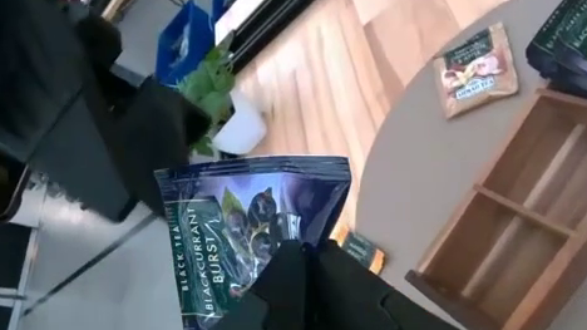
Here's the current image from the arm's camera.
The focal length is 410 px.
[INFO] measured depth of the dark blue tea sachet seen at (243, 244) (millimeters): 121
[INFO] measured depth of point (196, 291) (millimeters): 127
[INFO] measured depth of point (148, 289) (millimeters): 2341
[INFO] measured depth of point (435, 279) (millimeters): 306
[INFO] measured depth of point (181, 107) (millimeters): 191
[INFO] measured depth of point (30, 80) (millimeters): 129
